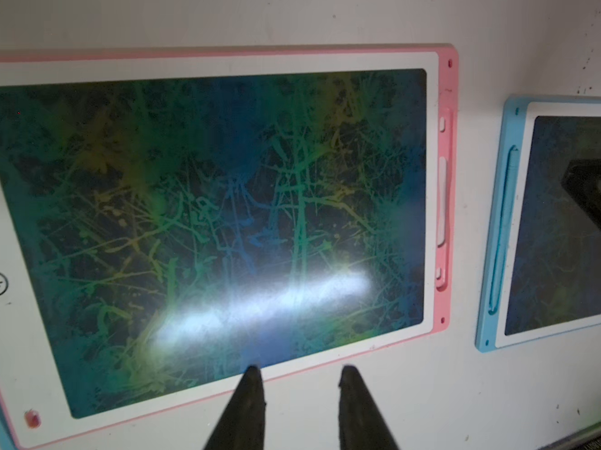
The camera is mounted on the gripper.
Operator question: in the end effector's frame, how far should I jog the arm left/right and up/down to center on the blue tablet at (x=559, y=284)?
8.8 inches to the right, then 3.4 inches down

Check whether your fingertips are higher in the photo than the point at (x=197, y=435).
yes

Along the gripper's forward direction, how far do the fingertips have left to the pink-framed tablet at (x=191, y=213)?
3.5 inches

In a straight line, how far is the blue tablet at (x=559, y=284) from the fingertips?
11.0 inches

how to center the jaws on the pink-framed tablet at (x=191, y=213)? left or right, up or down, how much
2.4 inches to the left, then 0.4 inches up

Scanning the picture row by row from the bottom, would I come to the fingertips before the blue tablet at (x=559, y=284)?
yes

